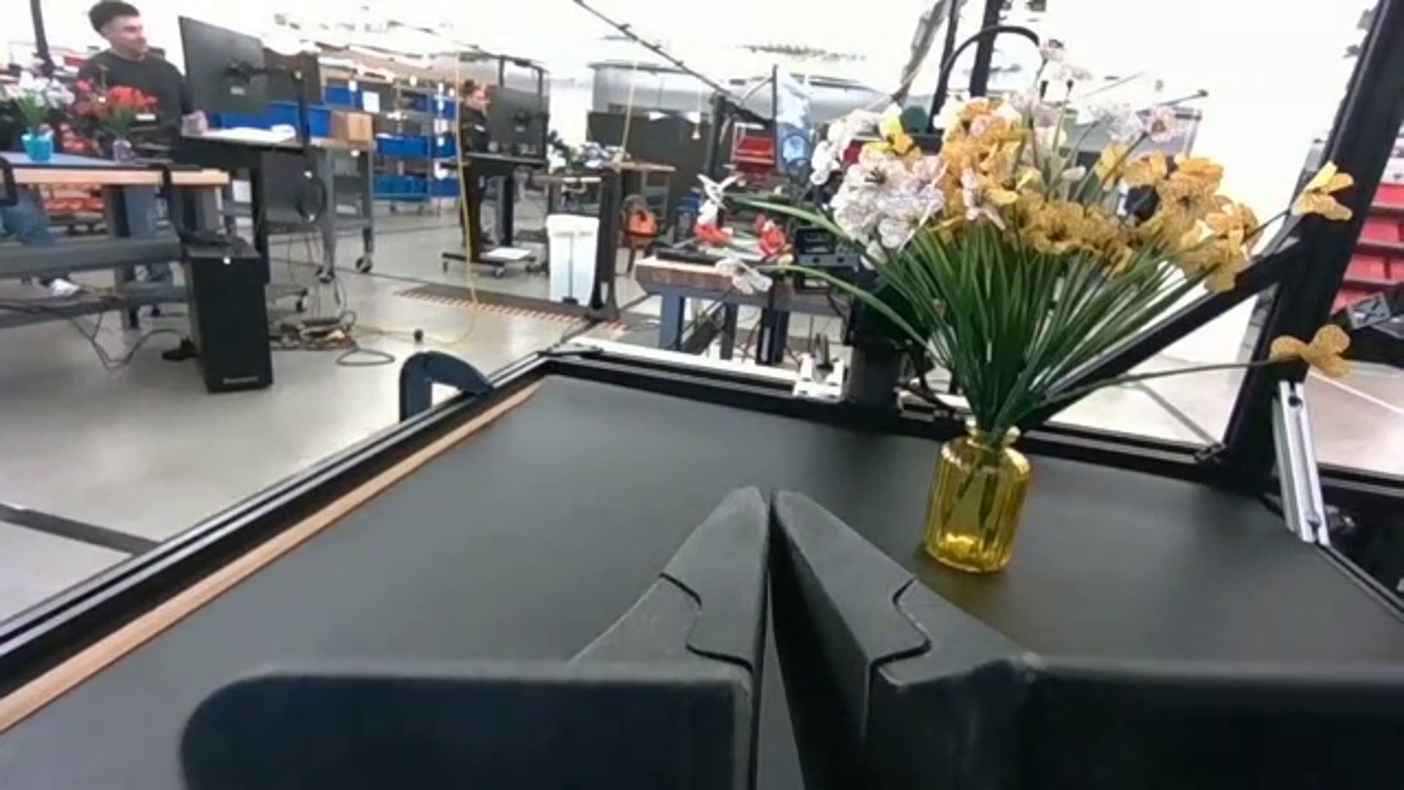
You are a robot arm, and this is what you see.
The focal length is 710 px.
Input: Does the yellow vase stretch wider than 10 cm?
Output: no
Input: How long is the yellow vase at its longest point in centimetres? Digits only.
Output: 9.2
